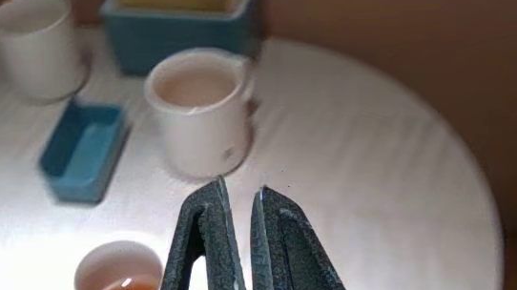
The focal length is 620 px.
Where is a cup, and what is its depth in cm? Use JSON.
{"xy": [20, 42], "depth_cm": 67.4}
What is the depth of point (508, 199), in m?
0.923
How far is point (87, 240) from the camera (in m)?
0.599
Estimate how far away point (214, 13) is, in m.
0.658
